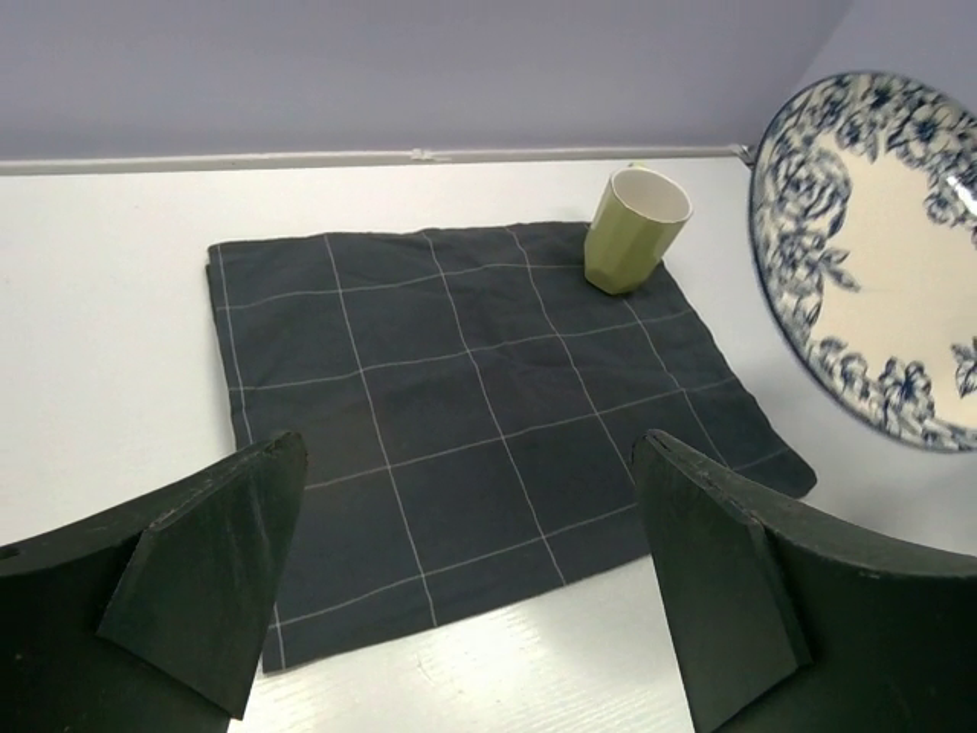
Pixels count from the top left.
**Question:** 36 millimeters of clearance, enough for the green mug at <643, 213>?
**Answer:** no

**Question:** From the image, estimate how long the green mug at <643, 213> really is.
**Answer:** 125 millimeters

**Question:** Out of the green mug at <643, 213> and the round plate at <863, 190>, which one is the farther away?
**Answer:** the green mug

